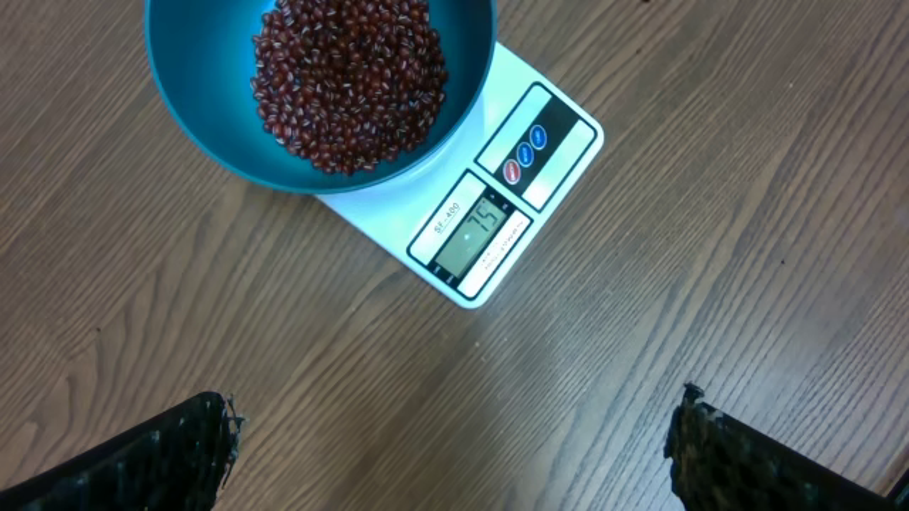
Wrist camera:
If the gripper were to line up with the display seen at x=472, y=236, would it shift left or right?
right
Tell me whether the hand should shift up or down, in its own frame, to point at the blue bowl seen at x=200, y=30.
up
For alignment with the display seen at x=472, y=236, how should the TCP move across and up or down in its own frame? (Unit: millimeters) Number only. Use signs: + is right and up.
11, -48
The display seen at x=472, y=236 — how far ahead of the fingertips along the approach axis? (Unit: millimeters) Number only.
204
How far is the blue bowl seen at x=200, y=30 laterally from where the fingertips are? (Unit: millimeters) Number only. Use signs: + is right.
-139
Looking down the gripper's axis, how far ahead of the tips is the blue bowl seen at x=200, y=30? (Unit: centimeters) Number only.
20.6
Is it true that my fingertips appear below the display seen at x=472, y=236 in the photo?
yes
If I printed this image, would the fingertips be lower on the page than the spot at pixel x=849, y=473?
no
